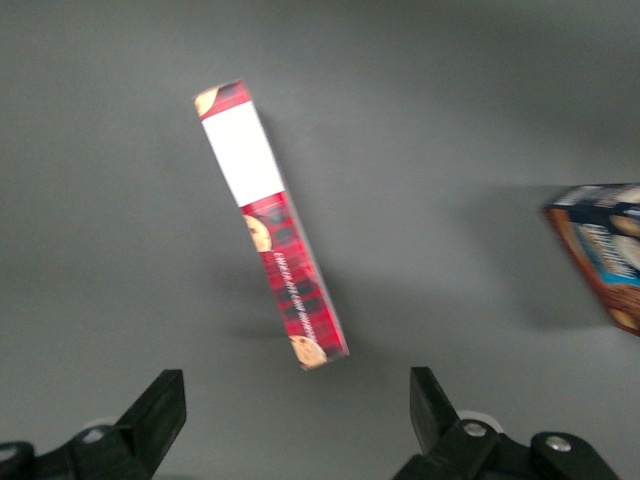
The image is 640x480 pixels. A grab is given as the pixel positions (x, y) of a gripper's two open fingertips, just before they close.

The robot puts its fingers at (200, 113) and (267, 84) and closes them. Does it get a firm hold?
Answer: No

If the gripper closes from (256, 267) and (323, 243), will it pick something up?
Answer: Yes

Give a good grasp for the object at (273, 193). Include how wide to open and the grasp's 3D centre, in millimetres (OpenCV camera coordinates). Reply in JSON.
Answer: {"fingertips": [[247, 239], [310, 214]], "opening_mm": 59, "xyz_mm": [-38, -16, 332]}

